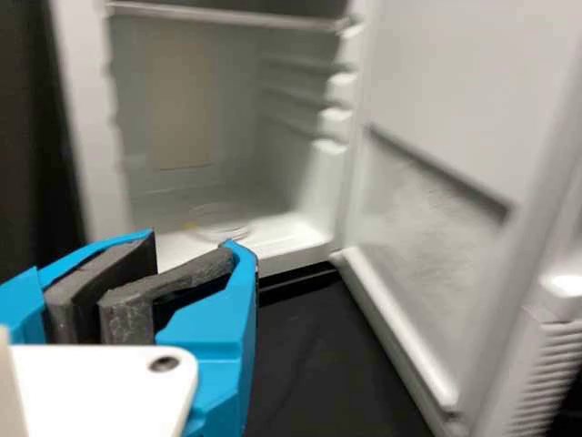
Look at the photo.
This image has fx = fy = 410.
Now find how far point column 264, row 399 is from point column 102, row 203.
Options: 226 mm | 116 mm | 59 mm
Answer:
226 mm
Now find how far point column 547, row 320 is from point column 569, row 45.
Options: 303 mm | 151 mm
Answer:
151 mm
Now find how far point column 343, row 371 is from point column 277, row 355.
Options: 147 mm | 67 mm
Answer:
67 mm
